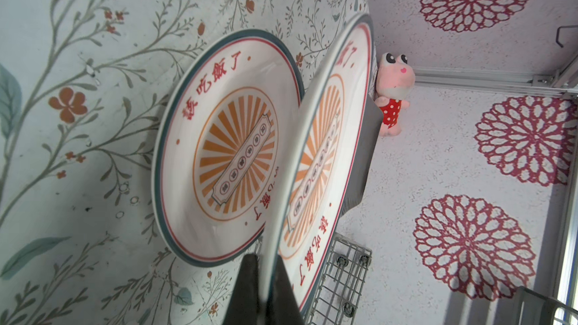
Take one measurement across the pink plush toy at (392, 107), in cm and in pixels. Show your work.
Physical span ≈ 19.8 cm
Opposite edges: (389, 135), (398, 59)
Apparent span = √((398 - 389)² + (135 - 59)²) = 77 px
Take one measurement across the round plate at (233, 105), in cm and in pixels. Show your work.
Physical span ≈ 15.9 cm
Opposite edges: (190, 262), (253, 29)
Apparent span = √((253 - 190)² + (262 - 29)²) = 241 px
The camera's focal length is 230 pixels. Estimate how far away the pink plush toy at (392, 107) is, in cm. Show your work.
Distance from the camera = focal length × physical span / apparent span = 230 × 19.8 / 77 = 59.1 cm
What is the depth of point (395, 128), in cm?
64.9
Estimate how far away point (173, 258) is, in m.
0.196
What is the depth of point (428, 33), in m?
0.549
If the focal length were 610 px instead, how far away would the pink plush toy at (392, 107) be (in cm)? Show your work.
Distance from the camera = focal length × physical span / apparent span = 610 × 19.8 / 77 = 156.9 cm
